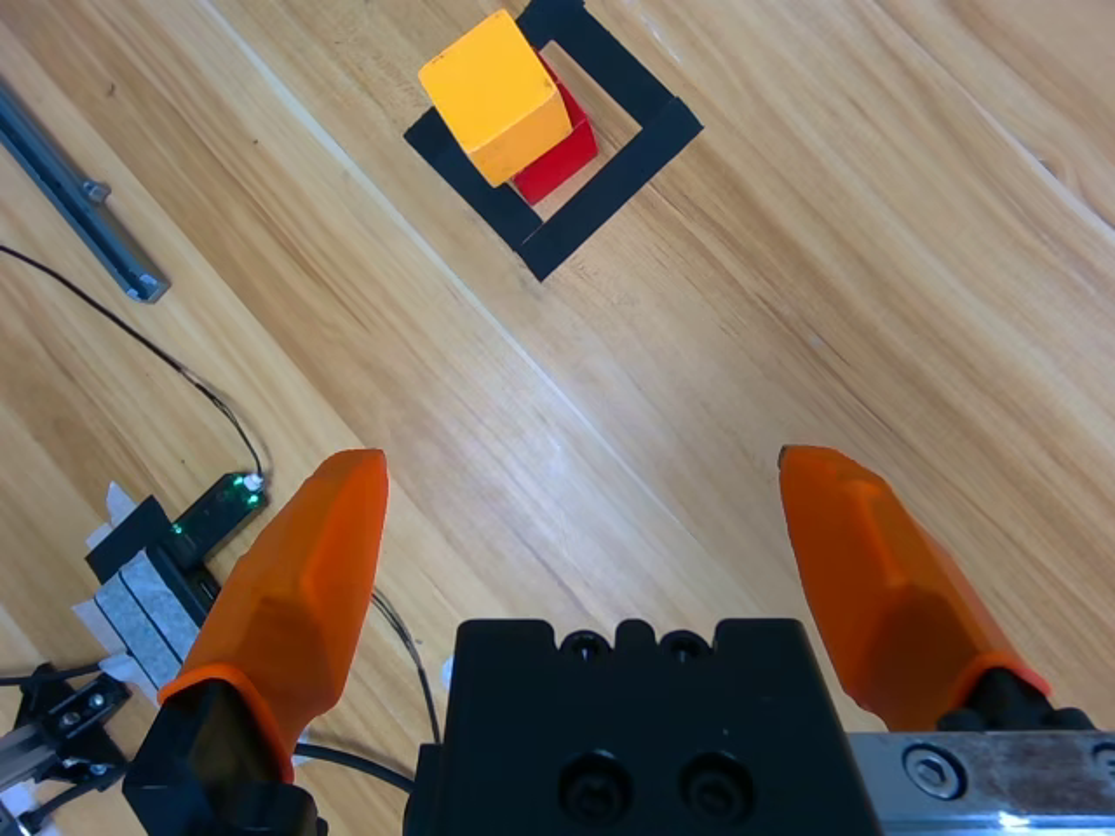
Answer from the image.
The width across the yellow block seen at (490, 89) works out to 1.6 inches.
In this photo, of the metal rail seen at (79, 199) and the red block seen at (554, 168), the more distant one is the metal rail.
